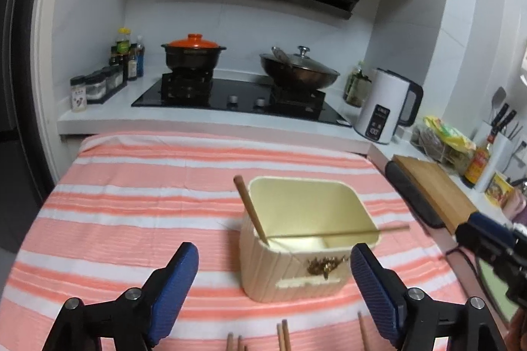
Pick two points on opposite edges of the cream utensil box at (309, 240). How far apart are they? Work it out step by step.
Actual span ~ 17.2 cm
Edges: (306, 298), (313, 179)
Span in the image = sqrt((313 - 306)**2 + (298 - 179)**2) = 119 px
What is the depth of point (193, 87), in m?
0.75
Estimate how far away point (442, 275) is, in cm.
36.5
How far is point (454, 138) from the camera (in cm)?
64.6
